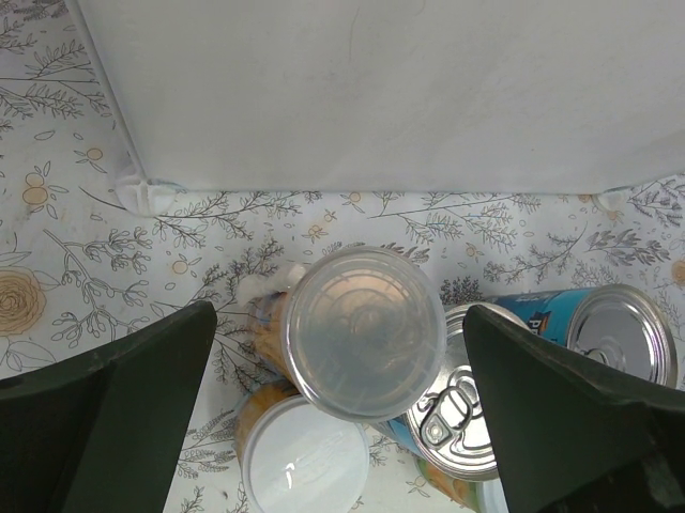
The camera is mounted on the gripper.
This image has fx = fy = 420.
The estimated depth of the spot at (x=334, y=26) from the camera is 128mm.
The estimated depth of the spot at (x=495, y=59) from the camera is 154mm.
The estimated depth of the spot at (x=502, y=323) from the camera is 123mm.
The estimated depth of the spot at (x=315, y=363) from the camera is 149mm.
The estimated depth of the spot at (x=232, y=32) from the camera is 126mm.
